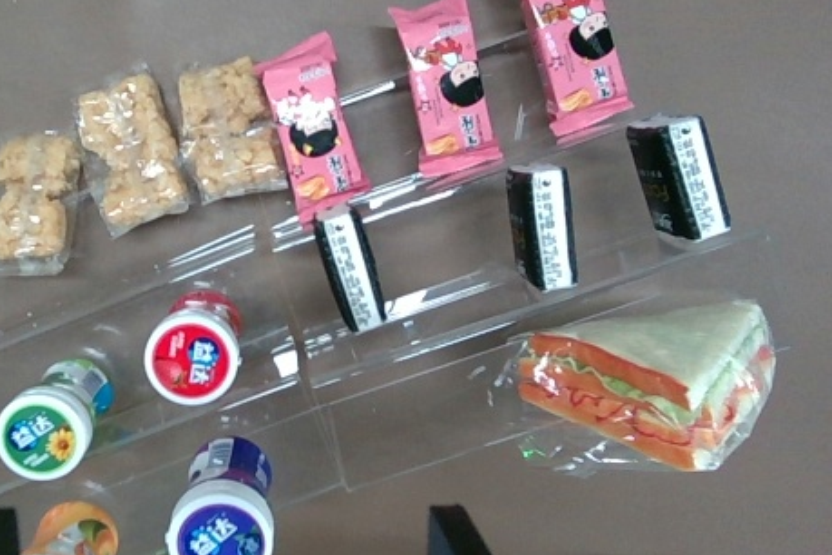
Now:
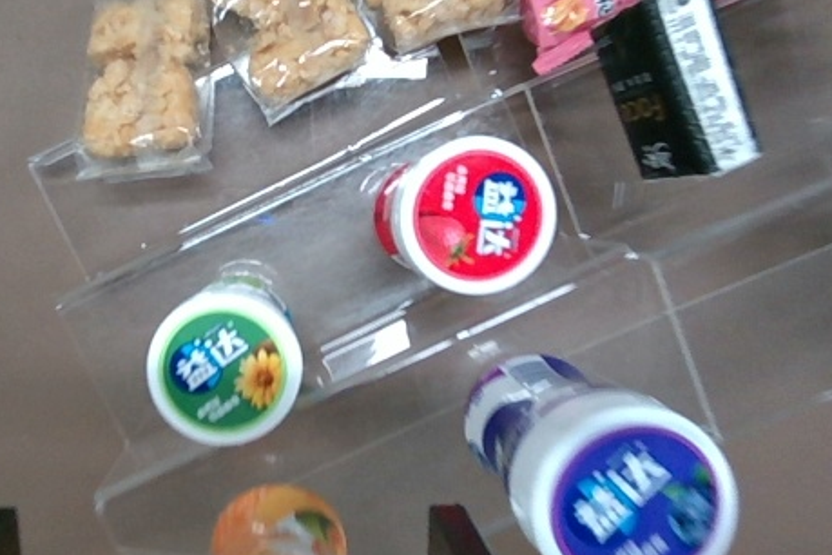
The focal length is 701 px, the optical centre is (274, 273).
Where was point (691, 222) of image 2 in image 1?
[423, 318]
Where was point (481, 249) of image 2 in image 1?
[191, 380]
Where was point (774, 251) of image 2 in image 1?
[480, 342]
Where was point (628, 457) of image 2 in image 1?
[218, 520]
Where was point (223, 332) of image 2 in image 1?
[39, 417]
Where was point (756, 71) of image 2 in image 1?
[476, 215]
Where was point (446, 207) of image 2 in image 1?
[171, 355]
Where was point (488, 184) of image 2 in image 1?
[197, 343]
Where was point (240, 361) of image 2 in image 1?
[49, 434]
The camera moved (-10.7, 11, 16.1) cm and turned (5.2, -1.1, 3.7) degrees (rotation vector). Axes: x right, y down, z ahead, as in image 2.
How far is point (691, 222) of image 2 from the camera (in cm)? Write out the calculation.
In image 1: (423, 318)
Lens distortion: small
Corrected for the turn = (423, 318) rotated by (-5.2, 1.1, -3.7) degrees = (443, 372)
Disparity in x = 443 - 691 = -248 px
Pixels from centre = 443 - 274 = 169 px
Depth = (focal length × move right - pixels from centre × move ahead) / disparity = (701 × (-10.7) - 169 × 16.1) / (-248) = (-7500.7 - 2720.9) / (-248) = -10221.6 / (-248) = 41.2 cm
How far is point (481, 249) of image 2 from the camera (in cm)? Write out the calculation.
In image 1: (191, 380)
Lens distortion: small
Corrected for the turn = (191, 380) rotated by (-5.2, 1.1, -3.7) degrees = (212, 451)
Disparity in x = 212 - 481 = -269 px
Pixels from centre = 212 - 274 = -62 px
Depth = (focal length × move right - pixels from centre × move ahead) / disparity = (701 × (-10.7) - (-62) × 16.1) / (-269) = (-7500.7 - (-998.2)) / (-269) = -6502.5 / (-269) = 24.2 cm
